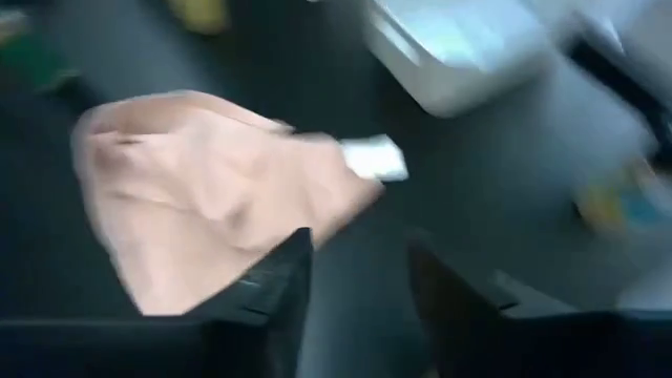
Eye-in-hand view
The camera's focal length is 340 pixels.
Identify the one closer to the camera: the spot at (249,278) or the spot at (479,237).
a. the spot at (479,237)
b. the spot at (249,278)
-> b.
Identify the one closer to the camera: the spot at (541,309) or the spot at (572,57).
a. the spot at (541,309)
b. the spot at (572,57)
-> a.
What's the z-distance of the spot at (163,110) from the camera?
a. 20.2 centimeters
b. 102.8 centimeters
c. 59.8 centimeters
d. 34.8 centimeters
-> d.
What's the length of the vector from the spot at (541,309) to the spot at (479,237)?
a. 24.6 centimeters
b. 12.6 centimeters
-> a.
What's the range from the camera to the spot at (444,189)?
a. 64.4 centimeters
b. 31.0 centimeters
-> b.
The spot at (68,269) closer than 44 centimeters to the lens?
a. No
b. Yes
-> b.
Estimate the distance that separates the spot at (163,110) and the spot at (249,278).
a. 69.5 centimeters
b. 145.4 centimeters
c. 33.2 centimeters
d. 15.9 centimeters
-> c.
